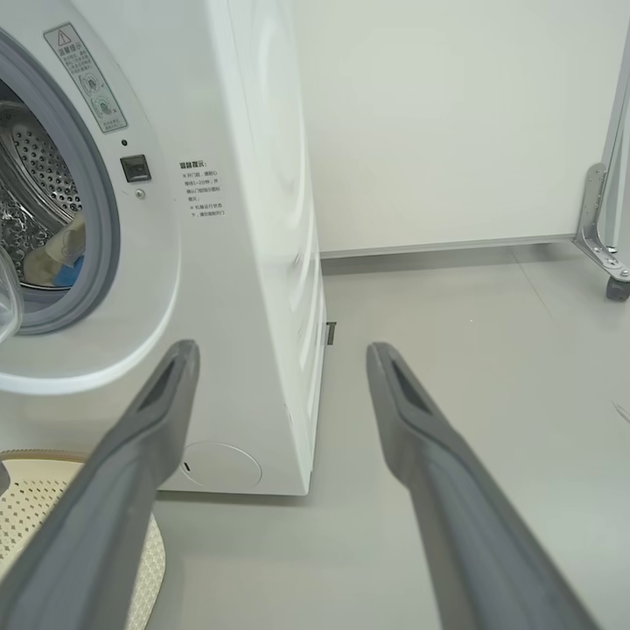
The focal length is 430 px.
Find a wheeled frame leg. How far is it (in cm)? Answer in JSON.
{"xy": [586, 239], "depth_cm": 93.2}
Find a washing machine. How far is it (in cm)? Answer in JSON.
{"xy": [93, 121], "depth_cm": 34.6}
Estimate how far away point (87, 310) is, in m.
0.459
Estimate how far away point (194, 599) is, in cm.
51.7
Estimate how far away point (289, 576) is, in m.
0.524
